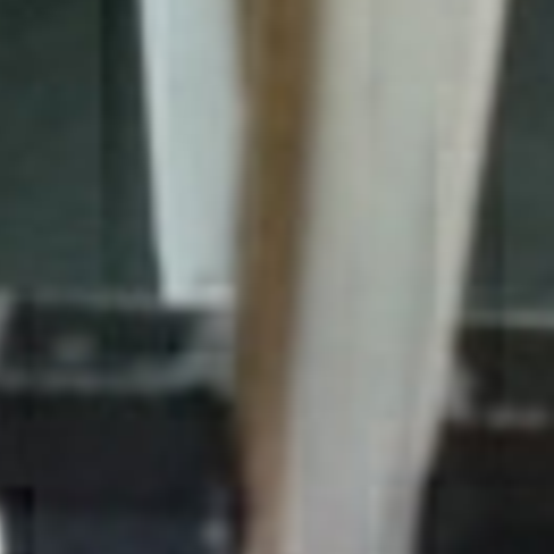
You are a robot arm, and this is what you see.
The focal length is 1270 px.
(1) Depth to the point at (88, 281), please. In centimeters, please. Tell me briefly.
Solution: Depth: 83.5 centimeters.
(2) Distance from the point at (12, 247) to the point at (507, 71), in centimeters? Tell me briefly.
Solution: About 34.1 centimeters.
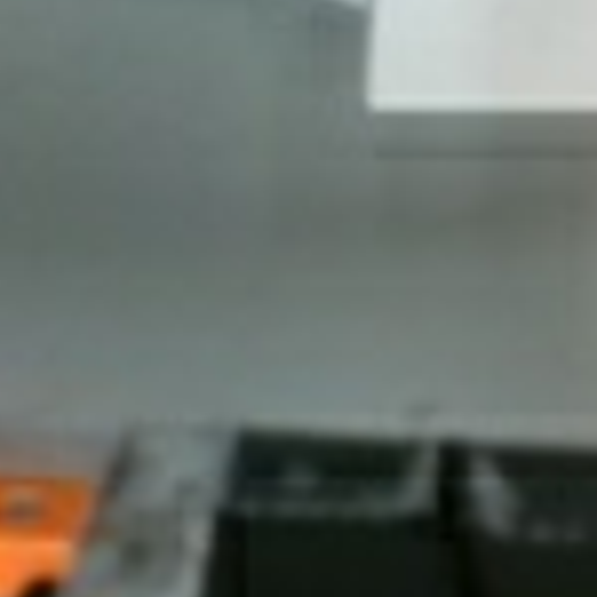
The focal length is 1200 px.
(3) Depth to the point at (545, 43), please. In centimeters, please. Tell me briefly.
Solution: Depth: 14.0 centimeters.
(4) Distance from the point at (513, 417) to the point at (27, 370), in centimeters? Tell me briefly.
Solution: About 7.7 centimeters.
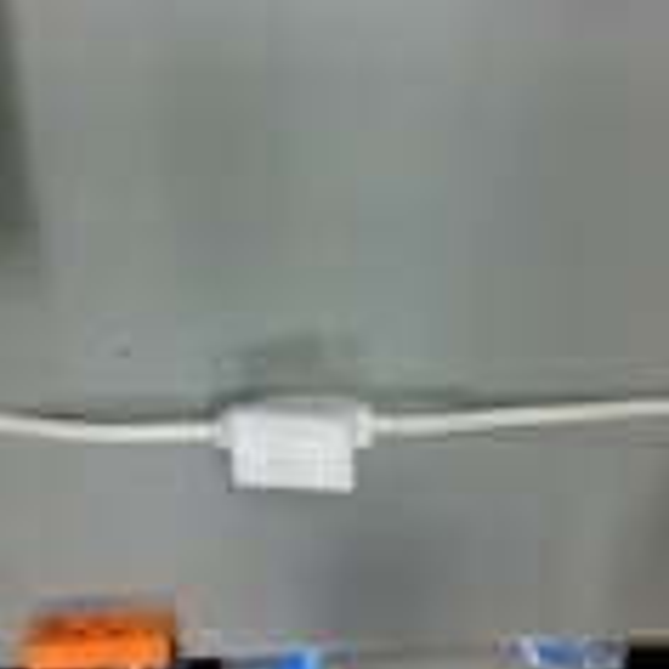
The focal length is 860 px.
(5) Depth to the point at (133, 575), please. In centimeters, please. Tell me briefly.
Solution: Depth: 35.8 centimeters.
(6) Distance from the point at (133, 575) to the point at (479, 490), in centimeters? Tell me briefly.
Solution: About 14.7 centimeters.
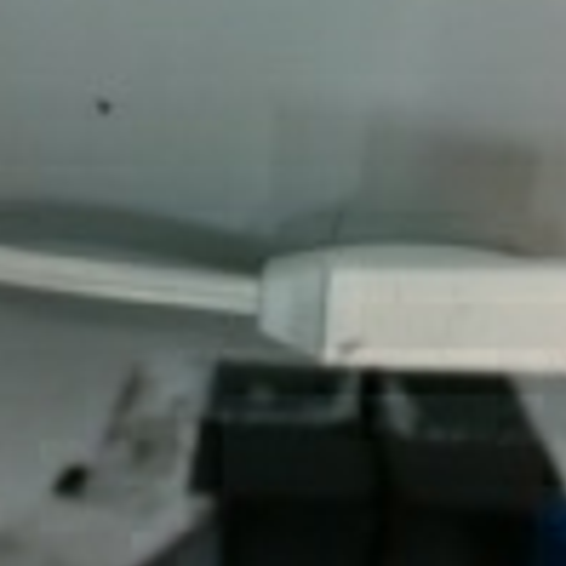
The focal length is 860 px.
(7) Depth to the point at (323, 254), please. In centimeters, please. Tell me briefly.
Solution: Depth: 15.0 centimeters.
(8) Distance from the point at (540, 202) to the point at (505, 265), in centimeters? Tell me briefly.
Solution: About 2.2 centimeters.
